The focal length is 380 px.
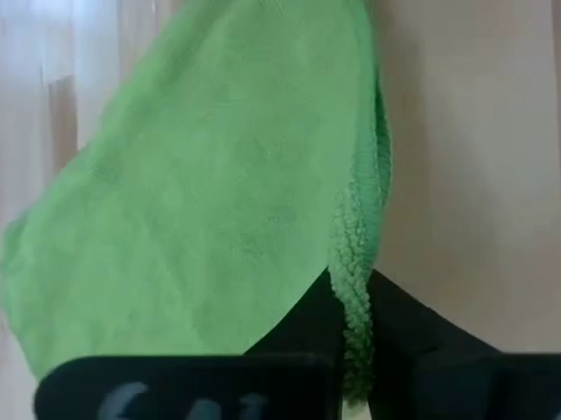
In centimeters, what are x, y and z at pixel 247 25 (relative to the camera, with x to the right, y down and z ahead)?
(-1.5, -8.4, 17.3)

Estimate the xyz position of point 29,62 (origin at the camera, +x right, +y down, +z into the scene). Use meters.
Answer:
(-0.180, -0.106, 0.287)

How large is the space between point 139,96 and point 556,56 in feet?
0.623

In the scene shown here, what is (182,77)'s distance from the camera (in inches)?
7.66

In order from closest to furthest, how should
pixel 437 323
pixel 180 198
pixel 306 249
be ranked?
pixel 437 323, pixel 306 249, pixel 180 198

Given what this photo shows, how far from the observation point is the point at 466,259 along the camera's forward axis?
133 millimetres

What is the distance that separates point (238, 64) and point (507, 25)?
0.363 feet

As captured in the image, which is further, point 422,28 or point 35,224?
point 35,224

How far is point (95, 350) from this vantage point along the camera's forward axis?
0.232 meters

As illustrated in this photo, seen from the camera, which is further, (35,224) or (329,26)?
(35,224)

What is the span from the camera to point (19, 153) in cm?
29.4

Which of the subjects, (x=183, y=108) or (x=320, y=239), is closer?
(x=320, y=239)

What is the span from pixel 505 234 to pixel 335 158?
2.71 inches

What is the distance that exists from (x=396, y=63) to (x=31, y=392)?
12.76 inches

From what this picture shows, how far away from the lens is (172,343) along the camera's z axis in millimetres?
198

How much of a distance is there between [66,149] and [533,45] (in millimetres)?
268

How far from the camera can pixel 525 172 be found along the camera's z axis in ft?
0.406

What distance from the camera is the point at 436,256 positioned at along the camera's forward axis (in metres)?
0.139

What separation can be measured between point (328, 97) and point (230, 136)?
0.051 m

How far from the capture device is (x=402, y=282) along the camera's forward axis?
5.73 inches

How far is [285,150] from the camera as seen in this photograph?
16.5cm

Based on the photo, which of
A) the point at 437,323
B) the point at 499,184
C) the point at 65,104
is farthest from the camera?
the point at 65,104

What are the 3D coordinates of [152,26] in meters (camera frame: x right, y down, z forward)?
(-0.072, -0.104, 0.220)
